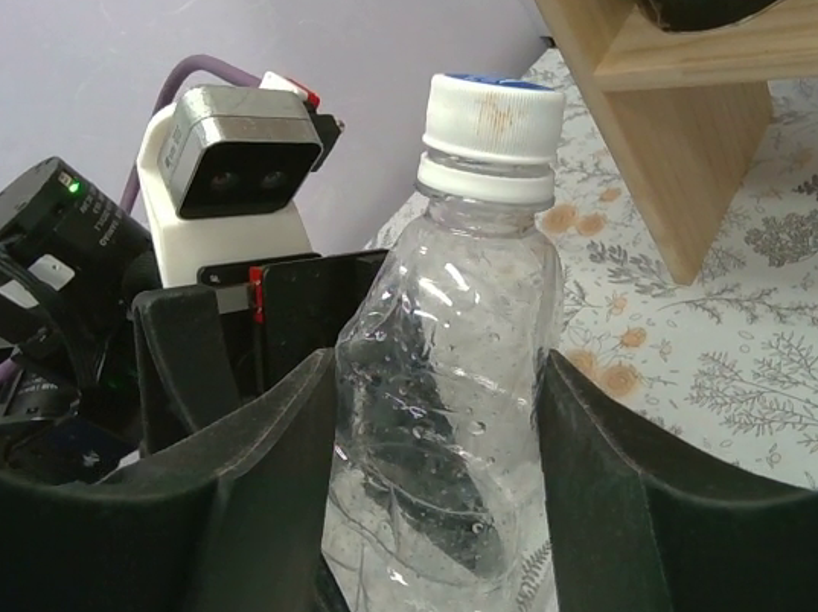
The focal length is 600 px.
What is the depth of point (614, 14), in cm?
34.9
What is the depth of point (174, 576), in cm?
5.7
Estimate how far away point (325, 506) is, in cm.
11.8
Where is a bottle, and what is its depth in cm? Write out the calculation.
Pixel: (436, 536)
Edges: (337, 358), (542, 363)
Span in pixels = √((542 − 337)² + (363 − 358)²) = 205 px
Real span ≈ 4.9 cm
Depth = focal length × real span / span in pixels = 600 × 4.9 / 205 = 14.3 cm
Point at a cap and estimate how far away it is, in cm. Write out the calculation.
Pixel: (483, 117)
Edges: (426, 112), (561, 127)
Span in pixels = √((561 − 426)² + (127 − 112)²) = 136 px
Real span ≈ 2.9 cm
Depth = focal length × real span / span in pixels = 600 × 2.9 / 136 = 12.8 cm
